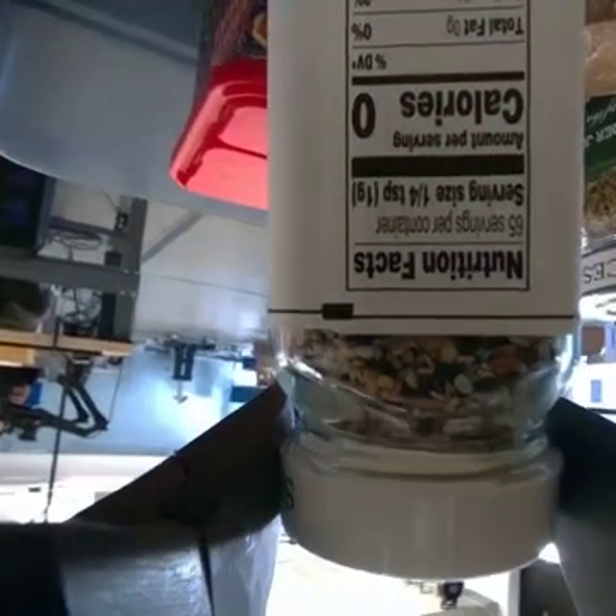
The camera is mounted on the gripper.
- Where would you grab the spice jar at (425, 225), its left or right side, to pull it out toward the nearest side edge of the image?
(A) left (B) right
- (B)
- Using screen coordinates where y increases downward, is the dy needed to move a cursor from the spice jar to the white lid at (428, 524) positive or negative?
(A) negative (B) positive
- (B)
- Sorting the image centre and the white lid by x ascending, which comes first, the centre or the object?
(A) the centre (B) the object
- (A)
